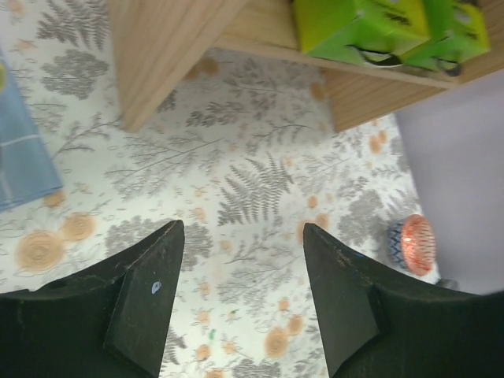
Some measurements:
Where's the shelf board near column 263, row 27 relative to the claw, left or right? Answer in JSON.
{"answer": "right"}
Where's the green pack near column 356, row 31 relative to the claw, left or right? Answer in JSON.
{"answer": "right"}
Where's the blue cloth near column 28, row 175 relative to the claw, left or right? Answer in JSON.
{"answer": "left"}
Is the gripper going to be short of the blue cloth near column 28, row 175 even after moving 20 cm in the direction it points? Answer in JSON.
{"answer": false}
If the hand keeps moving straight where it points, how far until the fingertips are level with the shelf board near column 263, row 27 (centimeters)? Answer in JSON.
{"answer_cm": 15.1}
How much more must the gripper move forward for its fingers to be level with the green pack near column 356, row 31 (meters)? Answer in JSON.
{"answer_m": 0.142}
